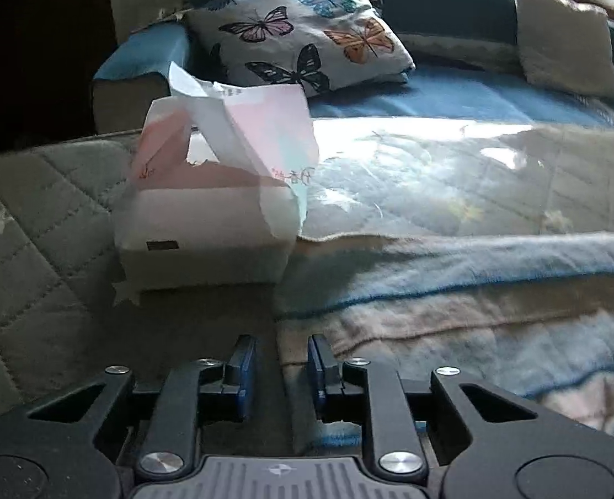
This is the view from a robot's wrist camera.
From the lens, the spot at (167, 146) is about 0.196 meters away.
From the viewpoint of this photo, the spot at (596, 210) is 0.267 meters away.
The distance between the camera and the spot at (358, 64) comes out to 1.197 meters.
